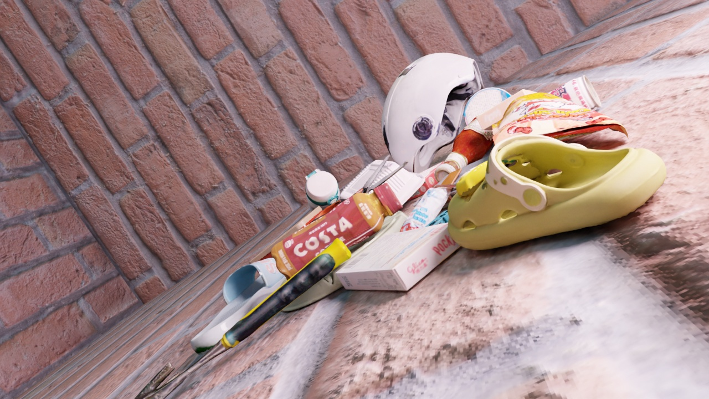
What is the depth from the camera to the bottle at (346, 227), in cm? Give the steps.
Edge pixels: (276, 264), (396, 196)
Real size parallel to the image plane: about 17.7 cm
Apparent size = sqrt((396 - 276)^2 + (264 - 196)^2) = 138 px
Focal length: about 510 px
Distance = focal length * real size / apparent size = 510 * 17.7 / 138 = 65.4 cm
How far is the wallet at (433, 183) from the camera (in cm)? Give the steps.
Edge pixels: (410, 199), (488, 155)
Real size parallel to the image plane: about 12.3 cm
Apparent size = sqrt((488 - 410)^2 + (199 - 155)^2) = 90 px
Distance = focal length * real size / apparent size = 510 * 12.3 / 90 = 69.7 cm
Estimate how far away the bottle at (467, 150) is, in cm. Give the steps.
Edge pixels: (487, 129), (438, 183)
Real size parallel to the image plane: about 12.3 cm
Apparent size = sqrt((487 - 438)^2 + (183 - 129)^2) = 73 px
Distance = focal length * real size / apparent size = 510 * 12.3 / 73 = 85.9 cm
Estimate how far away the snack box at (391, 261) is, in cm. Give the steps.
Edge pixels: (349, 289), (448, 223)
Real size parallel to the image plane: about 12.8 cm
Apparent size = sqrt((448 - 349)^2 + (289 - 223)^2) = 119 px
Distance = focal length * real size / apparent size = 510 * 12.8 / 119 = 54.9 cm
